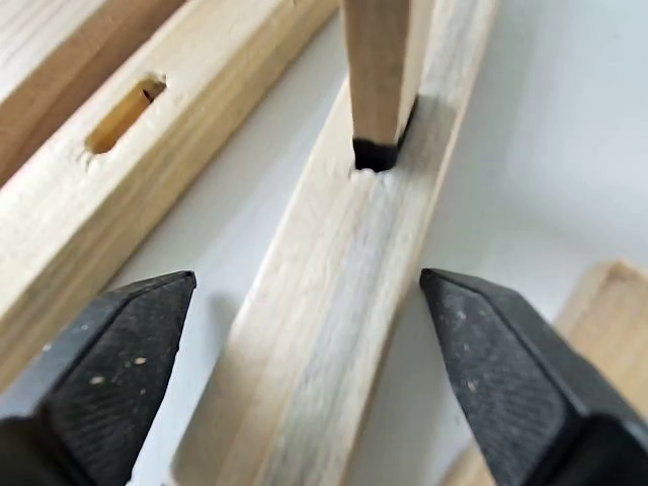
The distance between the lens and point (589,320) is 9.4 cm.
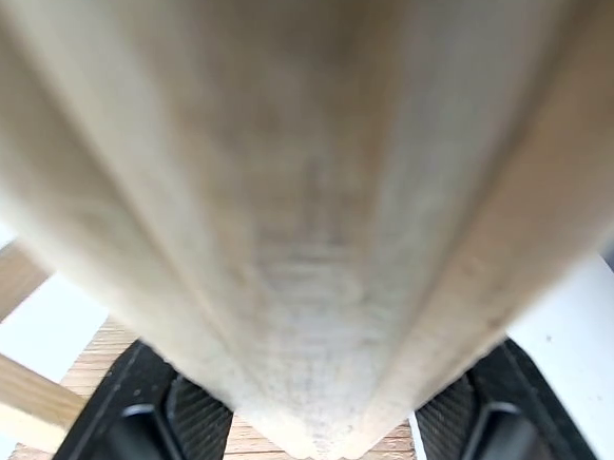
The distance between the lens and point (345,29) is 3.4 cm.
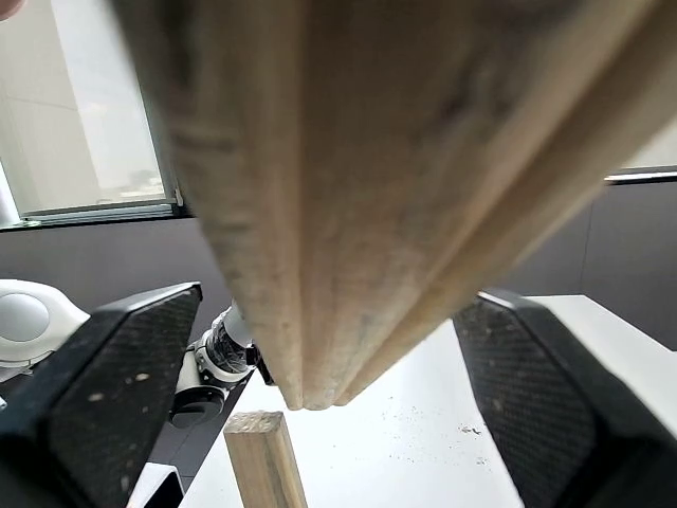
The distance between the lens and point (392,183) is 4.2 cm.
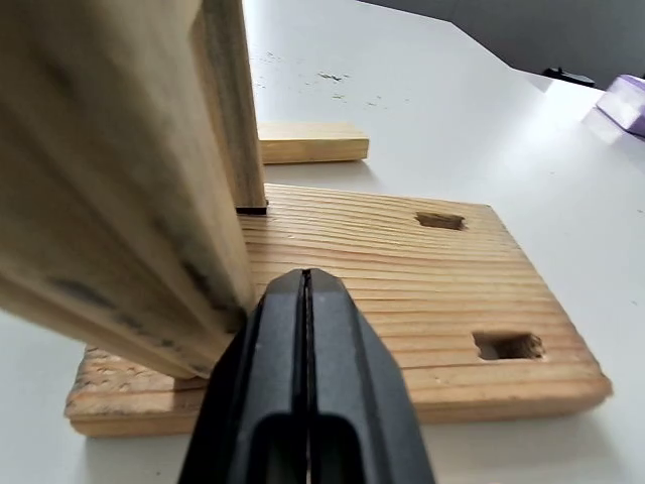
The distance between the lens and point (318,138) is 24.2 cm.
